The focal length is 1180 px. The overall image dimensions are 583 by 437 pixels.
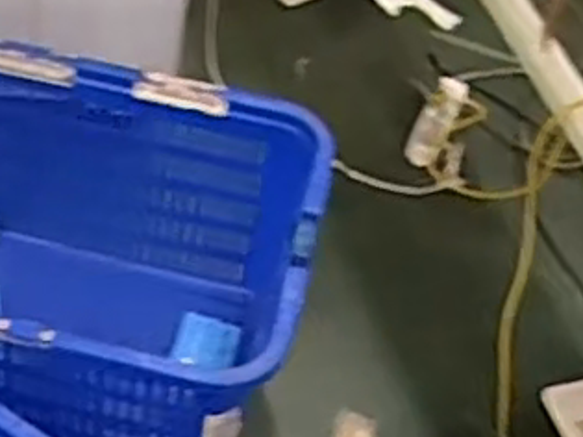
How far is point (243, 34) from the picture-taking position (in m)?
2.386

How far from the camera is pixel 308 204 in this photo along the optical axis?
1513 millimetres

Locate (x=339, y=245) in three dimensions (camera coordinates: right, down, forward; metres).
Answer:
(0.081, 0.046, 2.025)

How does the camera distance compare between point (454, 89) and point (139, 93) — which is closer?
point (139, 93)

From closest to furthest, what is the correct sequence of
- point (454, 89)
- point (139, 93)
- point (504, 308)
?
point (139, 93), point (504, 308), point (454, 89)

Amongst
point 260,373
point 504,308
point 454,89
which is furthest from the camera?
point 454,89

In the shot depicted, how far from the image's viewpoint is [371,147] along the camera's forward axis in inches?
82.95

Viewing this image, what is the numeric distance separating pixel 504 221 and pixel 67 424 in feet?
3.055

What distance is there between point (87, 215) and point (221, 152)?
26.3 cm

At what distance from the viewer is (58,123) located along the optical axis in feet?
5.621

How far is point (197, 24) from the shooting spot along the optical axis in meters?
1.905

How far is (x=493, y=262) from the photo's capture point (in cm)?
192.5

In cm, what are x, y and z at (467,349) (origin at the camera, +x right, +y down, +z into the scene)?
(26.9, 20.1, 184.4)

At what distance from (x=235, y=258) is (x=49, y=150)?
32.2 cm

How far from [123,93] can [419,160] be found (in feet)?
2.073

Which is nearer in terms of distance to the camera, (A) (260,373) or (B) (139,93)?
(A) (260,373)

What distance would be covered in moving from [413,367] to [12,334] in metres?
0.743

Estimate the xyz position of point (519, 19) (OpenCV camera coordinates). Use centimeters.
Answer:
(36.4, -31.9, 195.1)

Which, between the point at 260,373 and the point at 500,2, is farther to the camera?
the point at 500,2

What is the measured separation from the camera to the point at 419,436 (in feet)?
5.853

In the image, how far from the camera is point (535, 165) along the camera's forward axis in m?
1.953

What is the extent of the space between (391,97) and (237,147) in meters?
0.556

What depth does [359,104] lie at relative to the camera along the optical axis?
2143mm
